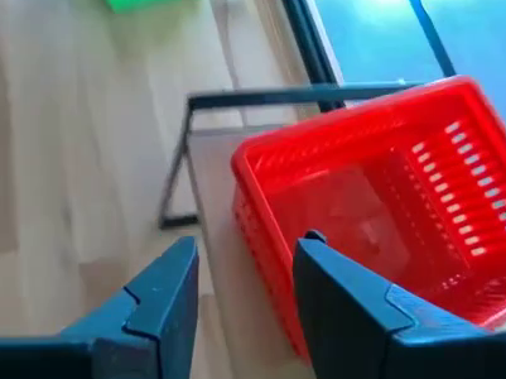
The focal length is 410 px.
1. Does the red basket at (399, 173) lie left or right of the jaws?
Right.
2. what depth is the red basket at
10.3 inches.
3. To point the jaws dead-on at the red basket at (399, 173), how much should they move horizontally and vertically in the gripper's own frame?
4.4 inches to the right, 1.2 inches down.
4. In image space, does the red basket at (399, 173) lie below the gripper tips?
No.
